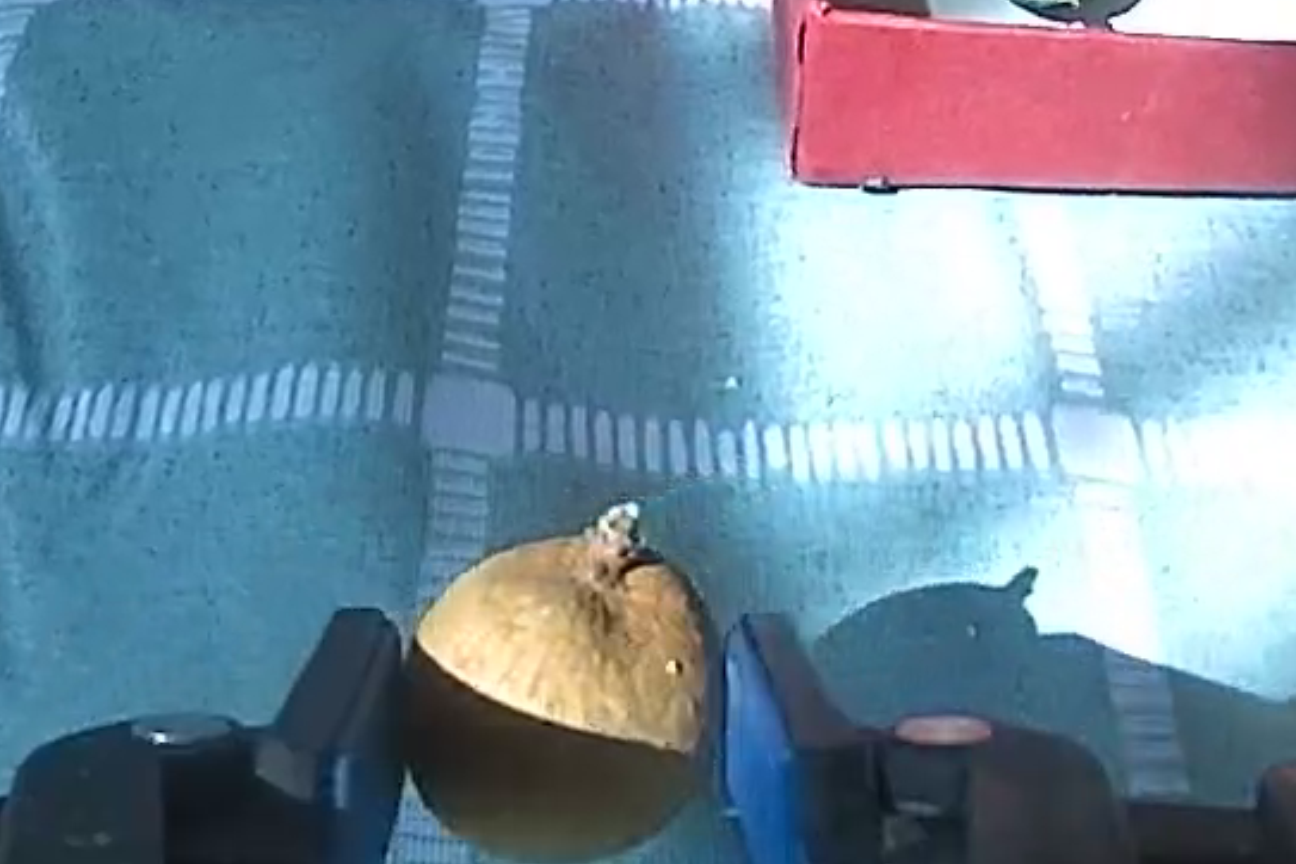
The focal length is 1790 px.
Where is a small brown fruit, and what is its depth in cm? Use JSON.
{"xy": [554, 679], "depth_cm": 13.7}
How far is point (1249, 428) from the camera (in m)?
0.24
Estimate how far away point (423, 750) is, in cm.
13.8
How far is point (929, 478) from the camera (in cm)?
23.7
